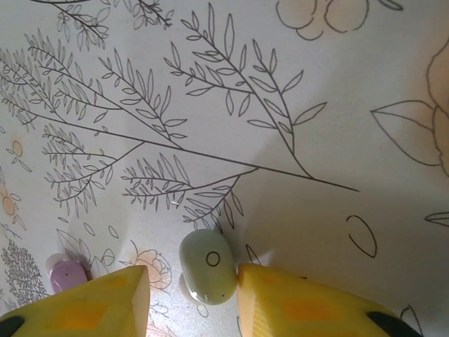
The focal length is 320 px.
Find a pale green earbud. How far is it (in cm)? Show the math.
Location: (206, 258)
Edges: (199, 230), (217, 303)
Apparent size = sqrt((217 - 199)**2 + (303 - 230)**2) = 75 px
Physical size ~ 2.2 cm
Depth = focal length * physical size / apparent size = 320 * 2.2 / 75 = 9.4 cm
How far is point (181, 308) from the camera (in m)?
0.117
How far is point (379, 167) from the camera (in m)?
0.069
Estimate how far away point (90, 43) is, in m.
0.109
